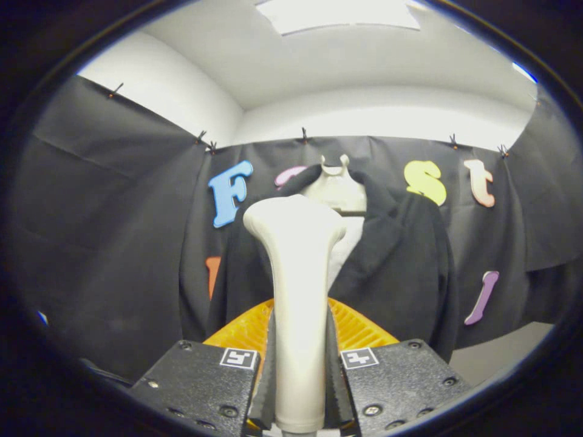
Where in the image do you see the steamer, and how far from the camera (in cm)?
[299, 291], 11.0 cm

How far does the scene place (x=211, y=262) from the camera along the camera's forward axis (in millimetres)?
767

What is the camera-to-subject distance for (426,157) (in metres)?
0.695

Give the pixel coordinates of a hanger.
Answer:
(338, 188)

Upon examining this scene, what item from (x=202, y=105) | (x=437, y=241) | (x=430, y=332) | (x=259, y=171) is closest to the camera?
(x=430, y=332)

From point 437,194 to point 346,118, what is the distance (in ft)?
3.335

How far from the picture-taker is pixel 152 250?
65.1 cm

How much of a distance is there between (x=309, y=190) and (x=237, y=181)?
0.643 metres

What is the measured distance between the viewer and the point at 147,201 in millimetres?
672

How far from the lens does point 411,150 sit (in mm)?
733

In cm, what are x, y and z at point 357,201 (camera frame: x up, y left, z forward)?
(3.2, -10.6, 30.1)

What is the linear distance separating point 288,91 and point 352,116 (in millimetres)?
926

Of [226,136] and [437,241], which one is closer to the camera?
[437,241]

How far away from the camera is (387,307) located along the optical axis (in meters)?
0.205

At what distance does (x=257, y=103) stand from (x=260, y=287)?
2331mm

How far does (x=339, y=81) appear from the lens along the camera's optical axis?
4.626 ft

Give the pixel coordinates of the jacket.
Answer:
(402,267)

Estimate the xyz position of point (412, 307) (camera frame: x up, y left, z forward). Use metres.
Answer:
(-0.137, -0.158, 0.197)

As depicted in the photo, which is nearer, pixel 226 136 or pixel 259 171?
pixel 259 171

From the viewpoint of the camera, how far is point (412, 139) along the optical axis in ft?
2.457
